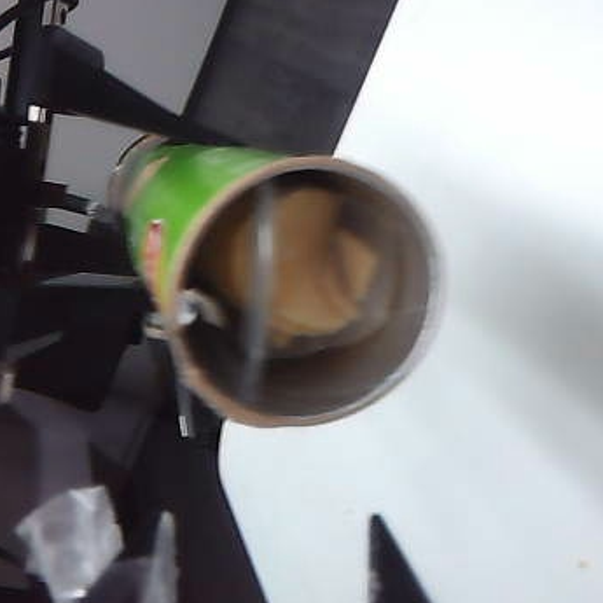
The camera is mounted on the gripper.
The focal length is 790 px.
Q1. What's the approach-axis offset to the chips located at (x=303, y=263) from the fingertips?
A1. The chips located at (x=303, y=263): 11.2 cm.

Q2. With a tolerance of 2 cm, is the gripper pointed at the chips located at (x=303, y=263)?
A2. No.

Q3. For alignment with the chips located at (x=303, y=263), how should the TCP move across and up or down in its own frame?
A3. Move 0.3 cm left and 4.0 cm down.

